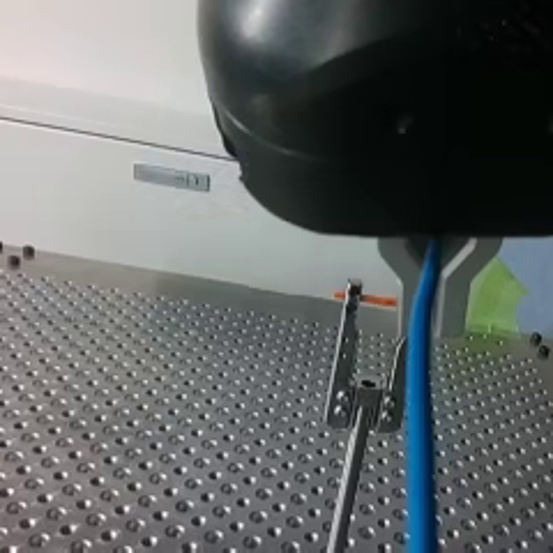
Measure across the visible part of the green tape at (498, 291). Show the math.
Physical span ≈ 7.0 cm
Edge pixels: (492, 333), (502, 264)
Span in pixels = √((502 - 492)² + (333 - 264)²) = 70 px
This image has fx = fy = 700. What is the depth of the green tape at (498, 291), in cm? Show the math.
Depth = focal length × physical span / span in pixels = 700 × 7.0 / 70 = 70.0 cm
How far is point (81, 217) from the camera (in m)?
1.112
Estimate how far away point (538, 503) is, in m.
0.444
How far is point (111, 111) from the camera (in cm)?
116.9
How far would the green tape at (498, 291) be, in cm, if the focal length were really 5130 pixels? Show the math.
Depth = focal length × physical span / span in pixels = 5130 × 7.0 / 70 = 513.0 cm
